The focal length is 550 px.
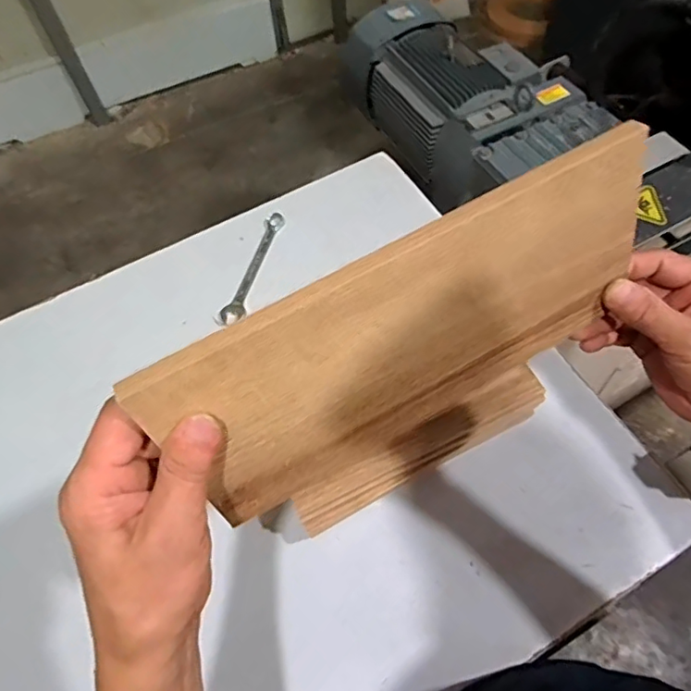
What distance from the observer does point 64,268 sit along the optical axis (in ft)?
6.965

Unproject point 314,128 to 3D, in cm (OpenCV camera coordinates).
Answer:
(-13.2, -95.5, 242.4)

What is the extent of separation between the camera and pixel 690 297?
361 mm

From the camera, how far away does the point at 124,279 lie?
80.5 cm

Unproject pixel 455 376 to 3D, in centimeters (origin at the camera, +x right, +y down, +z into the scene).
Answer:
(6.9, 1.9, 34.2)

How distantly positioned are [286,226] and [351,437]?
0.585 m

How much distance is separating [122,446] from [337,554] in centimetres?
40.9

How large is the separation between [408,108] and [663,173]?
485mm

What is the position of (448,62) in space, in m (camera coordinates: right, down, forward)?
(0.186, -0.513, 0.988)

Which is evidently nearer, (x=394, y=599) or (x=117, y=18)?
(x=394, y=599)

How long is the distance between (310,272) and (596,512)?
0.500 m

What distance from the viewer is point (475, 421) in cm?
59.9

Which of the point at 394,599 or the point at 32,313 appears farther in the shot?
the point at 32,313

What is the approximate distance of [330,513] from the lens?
0.593 meters

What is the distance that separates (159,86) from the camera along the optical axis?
2.596 metres

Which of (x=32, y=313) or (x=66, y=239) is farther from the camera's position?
(x=66, y=239)

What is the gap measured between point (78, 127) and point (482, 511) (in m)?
2.632

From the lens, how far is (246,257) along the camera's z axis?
0.827 m

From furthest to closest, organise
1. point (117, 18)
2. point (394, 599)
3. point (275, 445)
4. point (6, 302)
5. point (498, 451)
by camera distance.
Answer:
1. point (117, 18)
2. point (6, 302)
3. point (498, 451)
4. point (394, 599)
5. point (275, 445)

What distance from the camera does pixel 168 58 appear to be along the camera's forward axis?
99.84 inches

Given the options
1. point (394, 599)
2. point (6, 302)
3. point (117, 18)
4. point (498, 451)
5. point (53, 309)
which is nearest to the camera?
point (394, 599)

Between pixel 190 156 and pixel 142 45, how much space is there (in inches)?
21.34

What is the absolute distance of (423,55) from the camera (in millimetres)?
1012
